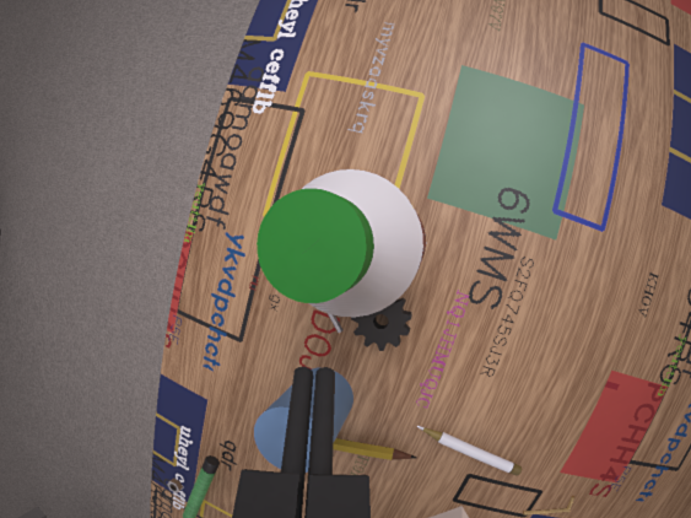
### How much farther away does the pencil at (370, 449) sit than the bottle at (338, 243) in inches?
5.7 inches

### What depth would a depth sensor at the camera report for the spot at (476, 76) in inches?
8.6 inches

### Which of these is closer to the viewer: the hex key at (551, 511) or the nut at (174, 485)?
the hex key

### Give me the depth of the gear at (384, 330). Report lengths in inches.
9.1 inches

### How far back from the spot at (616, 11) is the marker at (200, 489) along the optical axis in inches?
3.4 inches

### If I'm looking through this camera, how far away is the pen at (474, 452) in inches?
8.8 inches

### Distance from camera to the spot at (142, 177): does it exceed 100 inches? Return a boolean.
false

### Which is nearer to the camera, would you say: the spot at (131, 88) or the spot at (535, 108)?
the spot at (535, 108)

